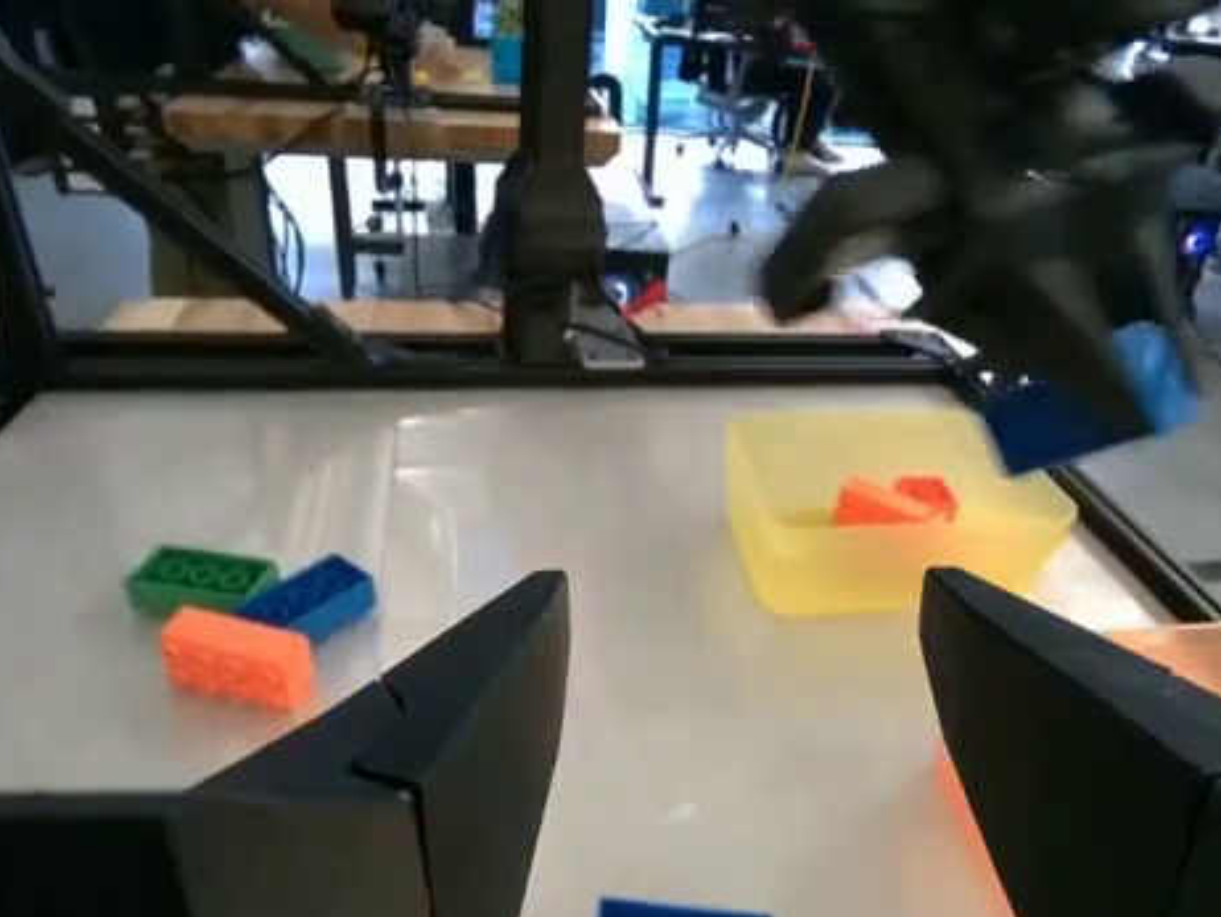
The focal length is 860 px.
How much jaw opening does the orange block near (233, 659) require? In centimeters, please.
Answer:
~3.7 centimeters
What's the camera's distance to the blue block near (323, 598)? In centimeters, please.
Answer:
~42.8 centimeters
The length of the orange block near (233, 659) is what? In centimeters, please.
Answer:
~6.9 centimeters
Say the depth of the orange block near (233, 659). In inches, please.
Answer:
~15.0 inches
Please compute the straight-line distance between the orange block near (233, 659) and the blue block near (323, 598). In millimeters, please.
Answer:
~55 millimeters
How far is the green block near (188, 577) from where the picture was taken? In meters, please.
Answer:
~0.434 meters
